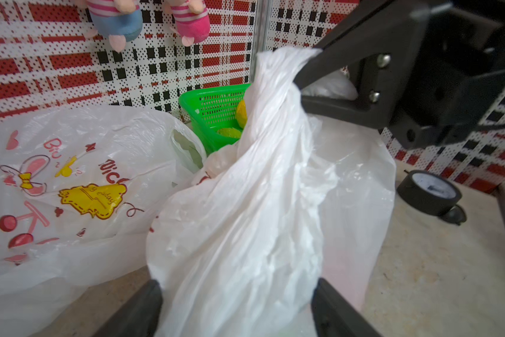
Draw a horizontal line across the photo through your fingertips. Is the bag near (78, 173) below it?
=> No
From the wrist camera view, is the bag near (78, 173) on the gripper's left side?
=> Yes
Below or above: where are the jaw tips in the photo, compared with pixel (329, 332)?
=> Above
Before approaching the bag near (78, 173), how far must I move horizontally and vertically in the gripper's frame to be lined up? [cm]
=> 22.6 to the left, 4.0 down
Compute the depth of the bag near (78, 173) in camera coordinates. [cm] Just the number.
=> 29.0
